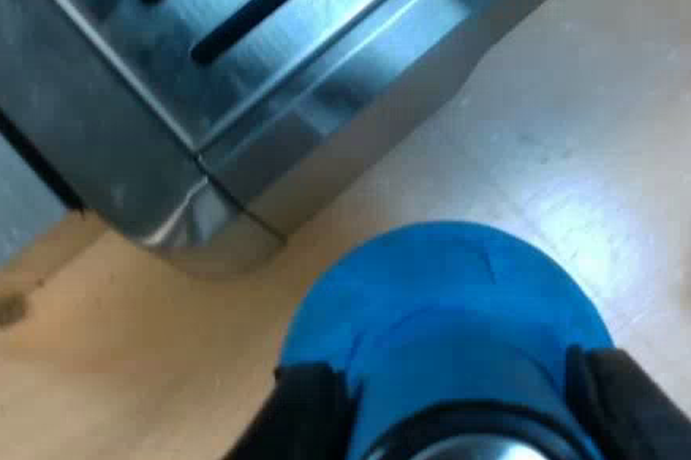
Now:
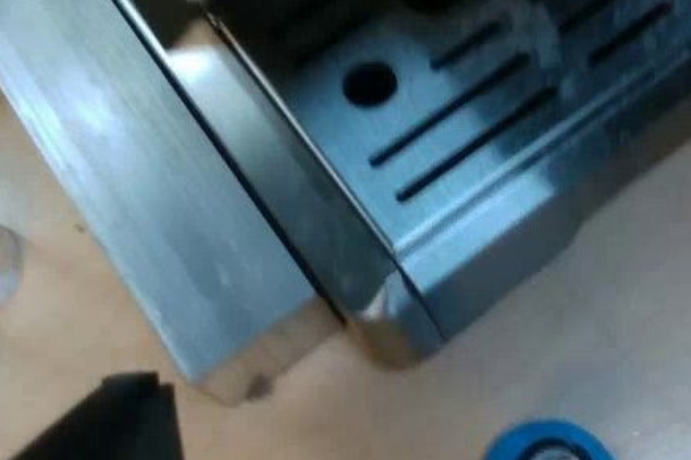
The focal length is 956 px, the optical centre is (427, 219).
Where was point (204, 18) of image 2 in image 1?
out of view
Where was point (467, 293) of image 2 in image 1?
[315, 186]
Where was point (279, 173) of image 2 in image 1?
out of view
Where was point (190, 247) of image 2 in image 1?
out of view
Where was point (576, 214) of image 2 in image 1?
[472, 51]
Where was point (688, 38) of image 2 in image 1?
out of view
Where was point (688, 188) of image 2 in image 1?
out of view
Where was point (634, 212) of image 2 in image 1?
[542, 22]
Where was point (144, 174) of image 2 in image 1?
out of view
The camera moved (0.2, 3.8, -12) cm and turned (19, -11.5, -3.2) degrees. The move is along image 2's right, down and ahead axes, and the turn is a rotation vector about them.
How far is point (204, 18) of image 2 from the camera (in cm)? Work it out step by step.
Same point in image 1: out of view, so can't triangulate
Depth by eye ≈ 34.0 cm
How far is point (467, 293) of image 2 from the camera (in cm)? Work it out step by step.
Same point in image 1: (315, 186)
Lens distortion: small
Without the rotation = (315, 186) rotated by (-19, 11.5, 3.2) degrees = (501, 511)
Shift in y = 511 − 293 = 218 px
Pixels from centre = 511 − 219 = 292 px
Depth = (focal length × move down − pixels from centre × move ahead) ÷ shift = (956 × 3.8 − 292 × (-12)) ÷ 218 = (3632.8 − (-3504)) ÷ 218 = 7136.8 ÷ 218 = 32.7 cm
